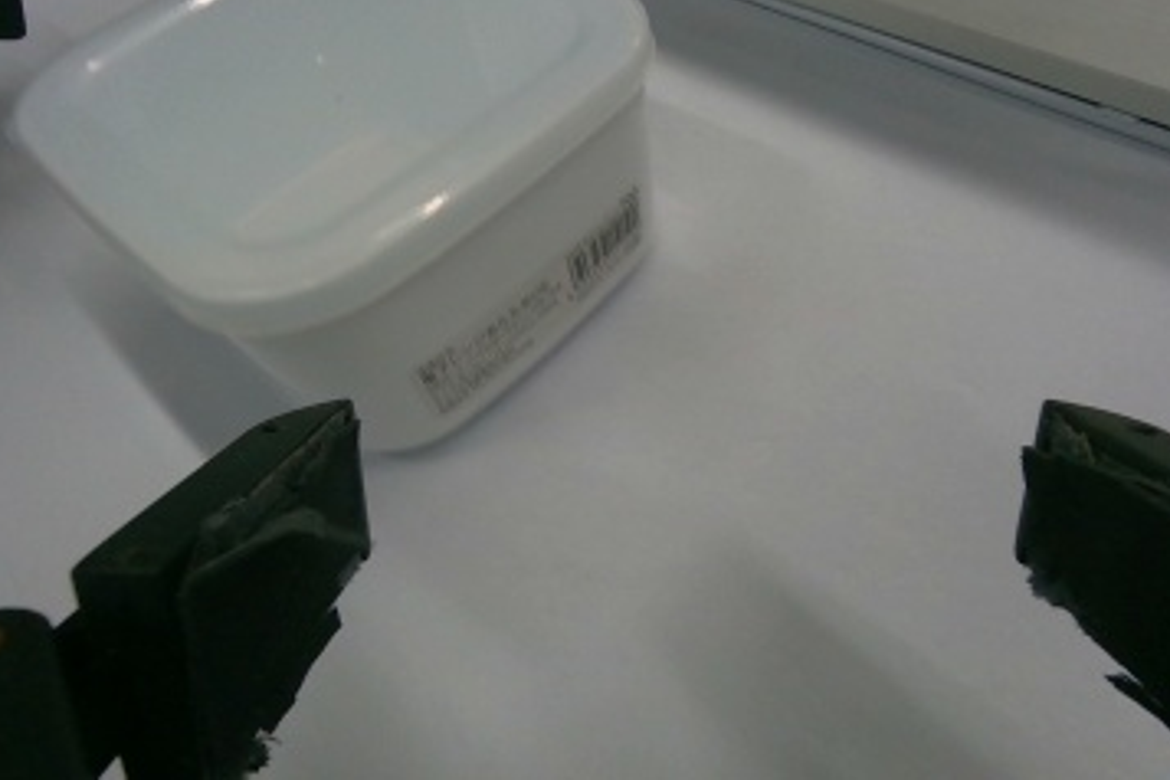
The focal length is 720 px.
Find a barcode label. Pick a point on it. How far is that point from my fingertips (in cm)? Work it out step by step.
Where the fingertips would meet: pixel (684, 427), depth ≈ 11.2 cm
Barcode label: pixel (493, 345), depth ≈ 16.2 cm
Ahead = object depth − fingertip depth = 16.2 − 11.2 = 5.0 cm
Right of the fingertips ≈ -3.9 cm
Down from the fingertips ≈ -1.6 cm
Distance = √(ahead² + right² + down²) = √(5.0² + (-3.9)² + (-1.6)²) = 6.5 cm
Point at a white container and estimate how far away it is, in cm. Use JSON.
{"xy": [352, 158], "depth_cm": 21.8}
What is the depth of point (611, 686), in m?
0.137
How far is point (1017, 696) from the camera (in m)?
0.127
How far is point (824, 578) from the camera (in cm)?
14.3
